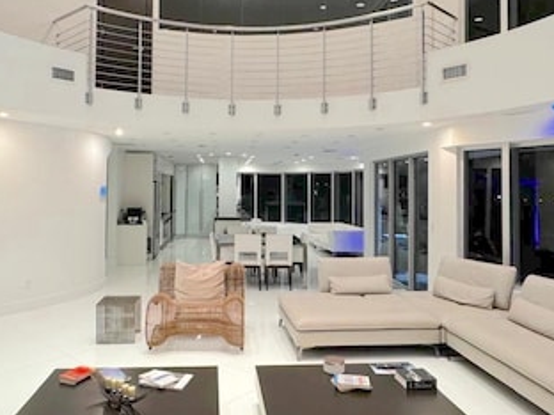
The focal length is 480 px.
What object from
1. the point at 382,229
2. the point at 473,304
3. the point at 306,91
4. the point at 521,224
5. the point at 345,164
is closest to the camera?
the point at 473,304

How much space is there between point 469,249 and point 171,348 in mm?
4640

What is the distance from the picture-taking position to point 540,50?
5.15m

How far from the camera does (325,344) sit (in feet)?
16.6

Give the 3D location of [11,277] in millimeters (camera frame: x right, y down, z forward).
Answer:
(-3747, 962, 6549)

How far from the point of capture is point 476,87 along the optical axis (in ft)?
19.6

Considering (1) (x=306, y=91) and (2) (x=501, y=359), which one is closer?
(2) (x=501, y=359)

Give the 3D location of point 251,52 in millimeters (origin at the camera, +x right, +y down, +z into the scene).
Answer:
(-498, -2857, 8525)

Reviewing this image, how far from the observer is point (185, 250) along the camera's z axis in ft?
43.8

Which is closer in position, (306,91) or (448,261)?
(448,261)

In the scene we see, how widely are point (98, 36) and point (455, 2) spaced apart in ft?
19.4

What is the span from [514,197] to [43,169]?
668 centimetres

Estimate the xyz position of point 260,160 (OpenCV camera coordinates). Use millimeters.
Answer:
(-584, -1521, 14802)

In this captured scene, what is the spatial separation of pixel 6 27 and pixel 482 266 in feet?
23.9

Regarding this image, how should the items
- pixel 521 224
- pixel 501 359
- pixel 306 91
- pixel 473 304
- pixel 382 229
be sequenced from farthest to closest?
pixel 382 229
pixel 306 91
pixel 521 224
pixel 473 304
pixel 501 359

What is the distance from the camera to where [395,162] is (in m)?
9.55

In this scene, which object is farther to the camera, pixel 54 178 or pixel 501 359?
pixel 54 178

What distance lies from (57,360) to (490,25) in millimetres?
6934

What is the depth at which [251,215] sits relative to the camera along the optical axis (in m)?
17.0

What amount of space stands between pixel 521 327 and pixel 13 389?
4.68 meters

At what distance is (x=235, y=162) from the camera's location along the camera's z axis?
15.9m

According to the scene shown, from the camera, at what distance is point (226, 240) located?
9.97 meters

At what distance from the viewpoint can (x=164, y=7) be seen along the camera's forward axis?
350 inches
